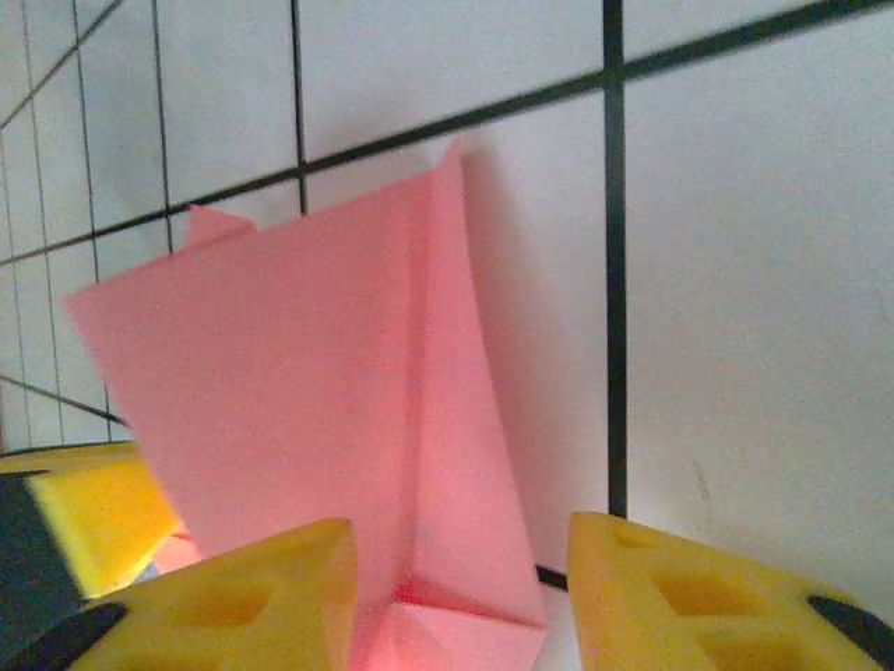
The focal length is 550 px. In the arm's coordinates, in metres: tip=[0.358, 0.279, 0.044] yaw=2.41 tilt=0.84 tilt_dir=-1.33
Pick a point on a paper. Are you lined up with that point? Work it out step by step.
Paper: pixel (296, 371)
Going straight down, the gripper lands at: (556, 500)
Error right in the image ≈ -0.046 m
Error up in the image ≈ 0.027 m
Image right, in the arm's axes = (cos(yaw), sin(yaw)) = (cos(2.41), sin(2.41)) = (-0.744, 0.668)
Image up, in the arm's axes = (-sin(yaw), cos(yaw)) = (-0.668, -0.744)
Move = error right · image right + error up · image up = -0.046 · (-0.744, 0.668) + 0.027 · (-0.668, -0.744) = (0.016, -0.051) m
Target = tip + move = (0.358, 0.279) + (0.016, -0.051) = (0.374, 0.228) m
Length of the move = √(0.016² + (-0.051)²) = 0.053 m
Lined up (within 0.02 m)? 0.053 ≥ 0.02, so no
